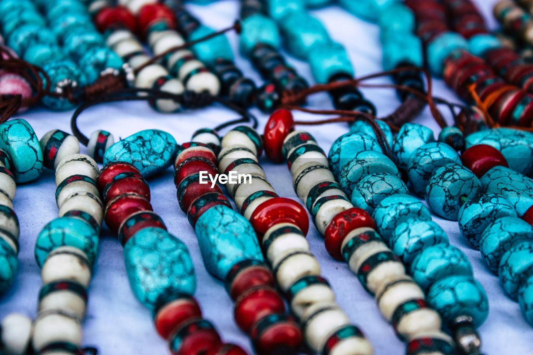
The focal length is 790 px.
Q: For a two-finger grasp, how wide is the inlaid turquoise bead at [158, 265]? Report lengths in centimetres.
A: 1.6 cm
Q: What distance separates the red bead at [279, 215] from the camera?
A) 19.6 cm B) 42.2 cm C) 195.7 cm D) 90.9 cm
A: A
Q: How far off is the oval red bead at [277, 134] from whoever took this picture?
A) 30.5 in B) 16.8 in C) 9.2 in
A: C
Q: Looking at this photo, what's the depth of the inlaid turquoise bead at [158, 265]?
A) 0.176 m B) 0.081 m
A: A
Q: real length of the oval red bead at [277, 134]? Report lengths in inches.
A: 0.6 in
